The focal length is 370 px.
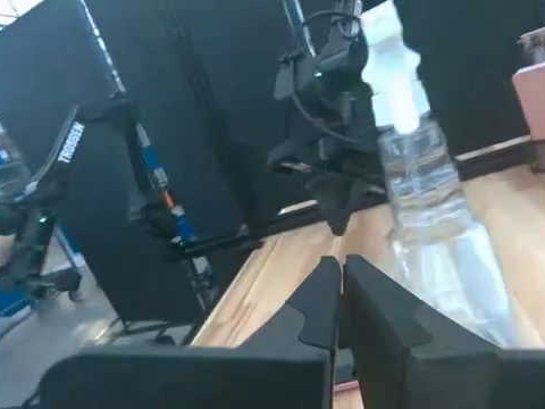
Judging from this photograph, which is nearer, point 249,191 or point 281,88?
point 281,88

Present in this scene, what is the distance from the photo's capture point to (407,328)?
0.203ft

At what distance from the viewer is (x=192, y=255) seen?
904 millimetres

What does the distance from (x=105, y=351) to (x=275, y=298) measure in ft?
1.721

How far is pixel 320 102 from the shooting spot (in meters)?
0.466

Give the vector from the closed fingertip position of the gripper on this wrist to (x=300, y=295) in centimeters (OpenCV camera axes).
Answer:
(-1.4, 0.0, -3.1)

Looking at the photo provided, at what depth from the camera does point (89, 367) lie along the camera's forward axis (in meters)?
0.036

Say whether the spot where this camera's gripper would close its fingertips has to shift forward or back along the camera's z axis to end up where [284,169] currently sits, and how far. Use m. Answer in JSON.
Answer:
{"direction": "forward", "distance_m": 0.368}

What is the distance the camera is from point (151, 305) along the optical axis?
2.312 m

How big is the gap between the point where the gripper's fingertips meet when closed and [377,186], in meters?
0.421

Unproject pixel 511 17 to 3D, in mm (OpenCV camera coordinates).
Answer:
(416, -327, 605)

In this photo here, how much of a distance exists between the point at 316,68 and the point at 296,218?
40.5cm

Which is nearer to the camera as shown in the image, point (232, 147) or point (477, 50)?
point (477, 50)

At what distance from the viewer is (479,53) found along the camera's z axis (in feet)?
2.093

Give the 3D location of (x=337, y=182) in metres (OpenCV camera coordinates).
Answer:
(0.084, -0.028, 0.465)

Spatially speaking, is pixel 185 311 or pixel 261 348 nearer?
pixel 261 348

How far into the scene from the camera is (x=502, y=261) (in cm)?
40.2

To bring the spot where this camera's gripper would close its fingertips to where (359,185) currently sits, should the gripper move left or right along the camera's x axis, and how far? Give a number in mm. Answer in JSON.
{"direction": "right", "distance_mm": 95}

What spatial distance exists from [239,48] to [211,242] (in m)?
0.436

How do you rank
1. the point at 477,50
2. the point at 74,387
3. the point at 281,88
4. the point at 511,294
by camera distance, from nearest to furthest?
the point at 74,387 → the point at 511,294 → the point at 281,88 → the point at 477,50

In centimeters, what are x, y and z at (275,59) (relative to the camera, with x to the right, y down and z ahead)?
(0.7, -28.6, 73.1)

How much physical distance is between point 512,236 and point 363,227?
0.263 metres

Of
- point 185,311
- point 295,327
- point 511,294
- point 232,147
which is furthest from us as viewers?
point 185,311

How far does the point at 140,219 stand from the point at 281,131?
0.390 meters

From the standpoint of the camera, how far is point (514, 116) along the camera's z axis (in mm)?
663

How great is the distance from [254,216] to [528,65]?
579 millimetres

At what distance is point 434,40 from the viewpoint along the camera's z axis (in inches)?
25.67
